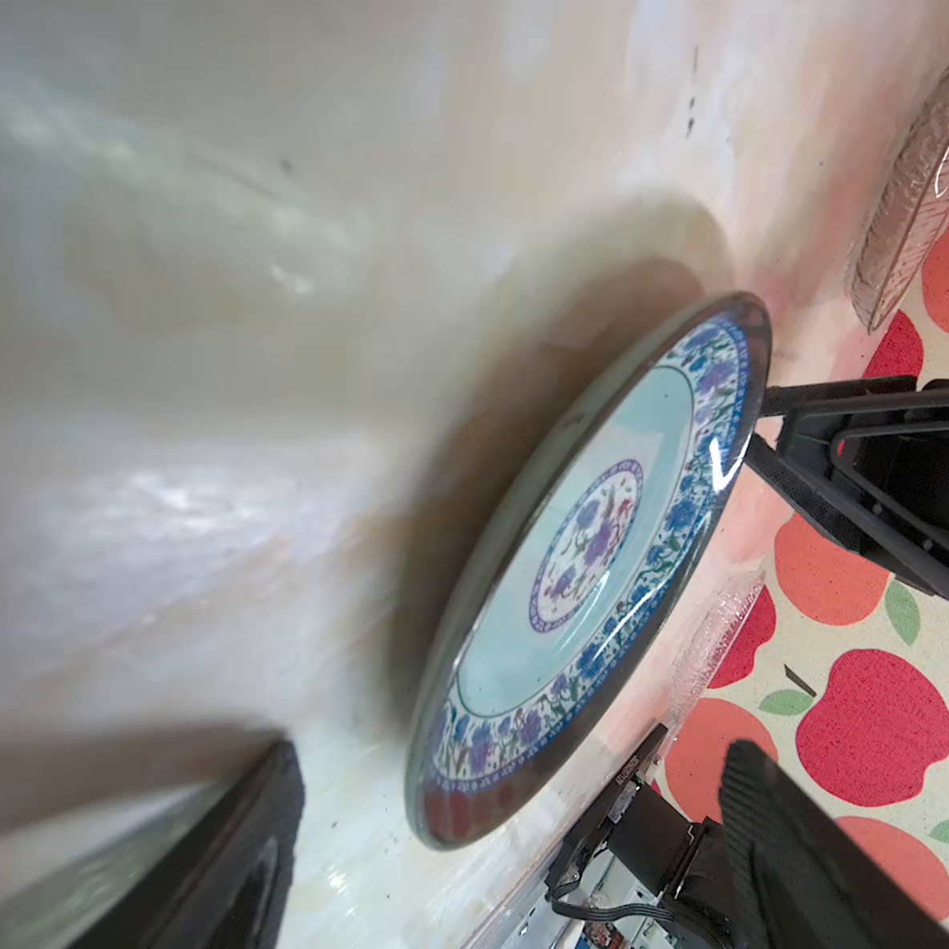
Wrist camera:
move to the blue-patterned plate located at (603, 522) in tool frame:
2.8 cm to the right, 0.0 cm up, 7.2 cm forward
